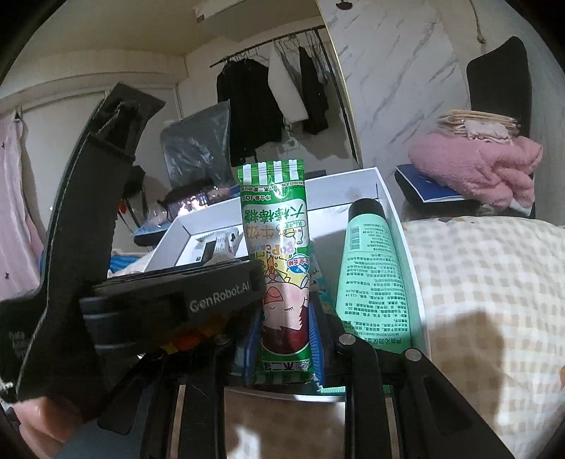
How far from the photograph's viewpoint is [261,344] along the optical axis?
101 mm

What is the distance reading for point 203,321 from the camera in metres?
0.065

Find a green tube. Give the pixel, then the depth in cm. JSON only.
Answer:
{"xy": [373, 279], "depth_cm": 12.4}

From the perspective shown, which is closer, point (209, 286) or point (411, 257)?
point (209, 286)

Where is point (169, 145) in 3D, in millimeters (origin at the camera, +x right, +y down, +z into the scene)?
(-659, -554, 1035)

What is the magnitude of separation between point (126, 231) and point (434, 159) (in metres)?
1.714

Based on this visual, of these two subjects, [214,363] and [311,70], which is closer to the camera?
[214,363]

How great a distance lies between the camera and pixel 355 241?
0.142 m

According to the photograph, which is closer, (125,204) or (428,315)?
(428,315)

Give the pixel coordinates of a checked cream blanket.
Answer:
[487, 282]

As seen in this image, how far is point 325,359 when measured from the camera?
69 millimetres

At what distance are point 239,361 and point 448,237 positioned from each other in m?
0.179

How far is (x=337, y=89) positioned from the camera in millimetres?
1132

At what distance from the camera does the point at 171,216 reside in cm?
75.5

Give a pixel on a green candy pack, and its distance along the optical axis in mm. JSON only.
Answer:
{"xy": [279, 247], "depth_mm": 104}

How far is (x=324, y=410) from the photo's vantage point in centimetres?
9.1

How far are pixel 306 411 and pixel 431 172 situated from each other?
0.615 meters

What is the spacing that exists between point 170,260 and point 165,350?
220 millimetres

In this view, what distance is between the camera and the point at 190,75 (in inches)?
58.88

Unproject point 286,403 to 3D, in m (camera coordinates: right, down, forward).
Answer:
(0.001, 0.095, 0.103)
